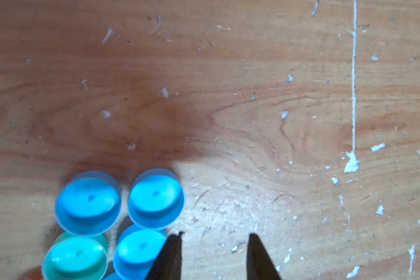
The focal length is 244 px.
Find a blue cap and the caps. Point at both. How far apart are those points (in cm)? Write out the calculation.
Blue cap: pixel (138, 253), depth: about 12.1 cm
Caps: pixel (100, 237), depth: about 11.5 cm
Difference in the image plane: about 1.9 cm
Depth difference = 12.1 - 11.5 = 0.6 cm
Straight-line distance = sqrt(difference in the image plane^2 + depth difference^2) = sqrt(1.9^2 + 0.6^2) = 2.0 cm
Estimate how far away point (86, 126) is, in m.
0.107
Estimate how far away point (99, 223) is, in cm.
11.0
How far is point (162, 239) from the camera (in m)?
0.121
